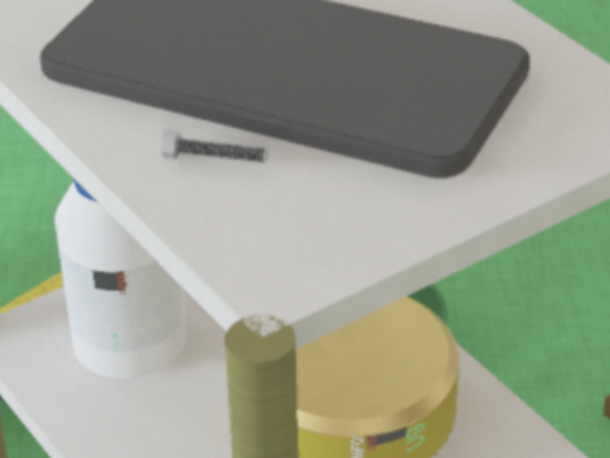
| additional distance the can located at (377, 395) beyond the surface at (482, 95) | 10.7 cm |
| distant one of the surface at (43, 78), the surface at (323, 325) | the surface at (43, 78) |
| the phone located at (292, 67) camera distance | 55.3 cm |
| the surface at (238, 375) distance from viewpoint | 46.4 cm |
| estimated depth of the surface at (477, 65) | 55.2 cm |
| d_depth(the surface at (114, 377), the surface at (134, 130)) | 16.4 cm |
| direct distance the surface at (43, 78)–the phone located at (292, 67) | 8.3 cm |
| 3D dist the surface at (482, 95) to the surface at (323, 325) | 10.4 cm |
